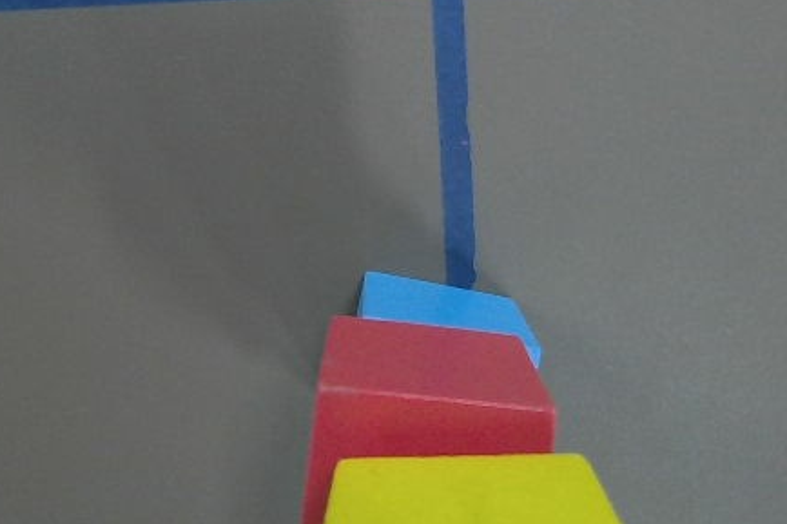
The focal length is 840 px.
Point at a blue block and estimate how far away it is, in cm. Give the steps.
Position in the image: (392, 296)
Edge pixels: (363, 288), (533, 334)
Span in pixels = sqrt((533 - 363)^2 + (334 - 288)^2) = 176 px
Real span ≈ 5.2 cm
Distance from the camera = focal length * real span / span in pixels = 840 * 5.2 / 176 = 24.8 cm
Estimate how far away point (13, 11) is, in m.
0.256
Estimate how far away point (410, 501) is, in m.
0.149
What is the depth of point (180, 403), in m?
0.272
